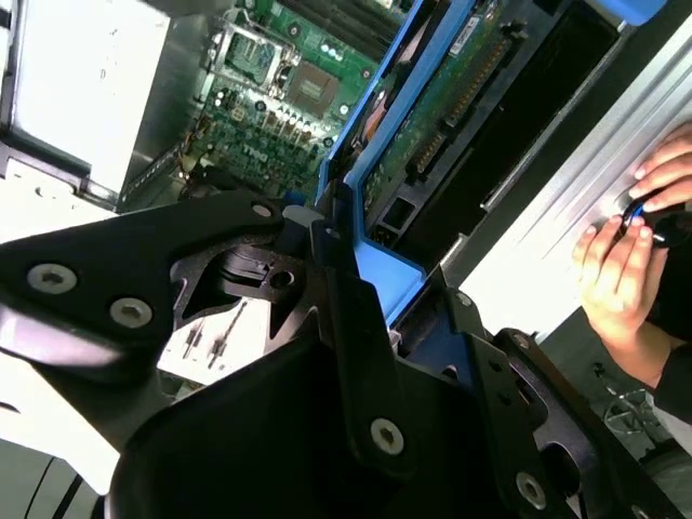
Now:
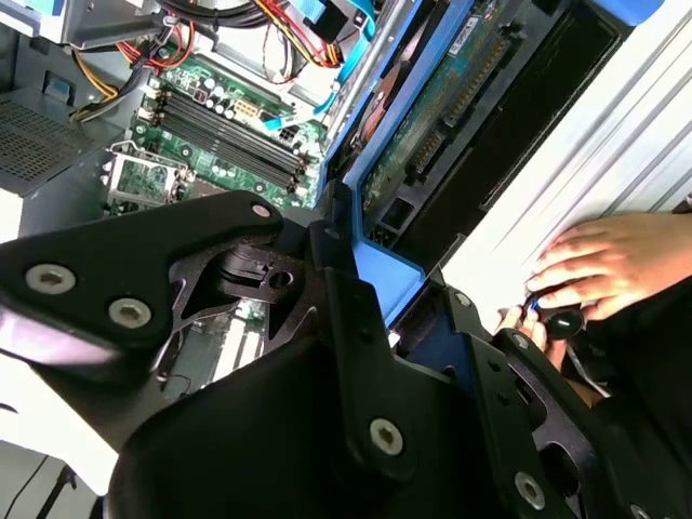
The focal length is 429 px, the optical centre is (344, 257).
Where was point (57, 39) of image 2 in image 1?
out of view
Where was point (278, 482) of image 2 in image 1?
on the gripper
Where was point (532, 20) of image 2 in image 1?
moved
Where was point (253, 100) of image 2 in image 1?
out of view
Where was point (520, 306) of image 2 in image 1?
[620, 215]
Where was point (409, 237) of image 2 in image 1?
moved
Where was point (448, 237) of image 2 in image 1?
moved
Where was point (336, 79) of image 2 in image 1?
out of view
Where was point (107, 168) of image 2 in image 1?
[217, 39]
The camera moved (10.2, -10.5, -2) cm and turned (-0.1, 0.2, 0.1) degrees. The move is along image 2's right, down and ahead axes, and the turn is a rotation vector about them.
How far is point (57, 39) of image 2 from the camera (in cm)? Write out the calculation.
Same point in image 1: out of view, so can't triangulate
Depth: about 21.9 cm
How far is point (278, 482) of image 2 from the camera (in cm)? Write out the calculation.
Same point in image 1: it moves with the camera, so can't triangulate
Depth: about 5.9 cm
